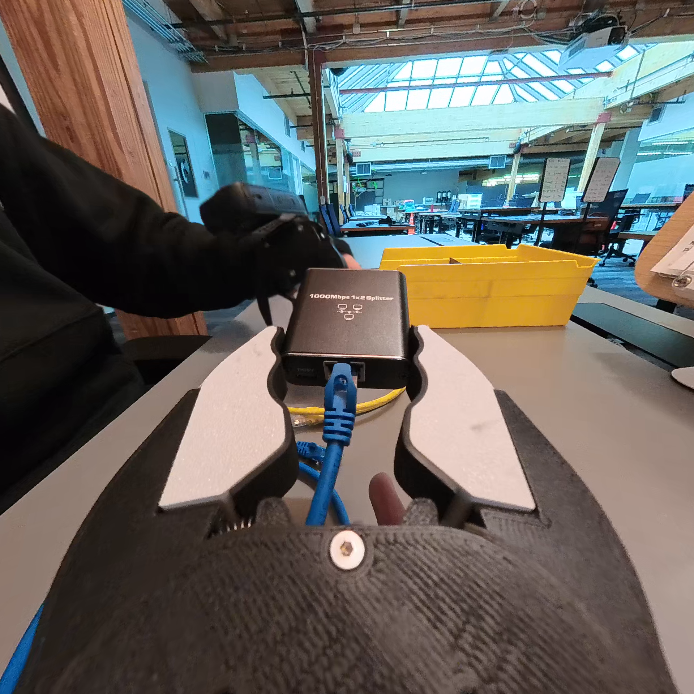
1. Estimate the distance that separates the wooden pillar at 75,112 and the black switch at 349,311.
around 958 mm
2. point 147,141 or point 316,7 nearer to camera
point 147,141
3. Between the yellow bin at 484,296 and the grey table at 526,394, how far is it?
around 183 mm
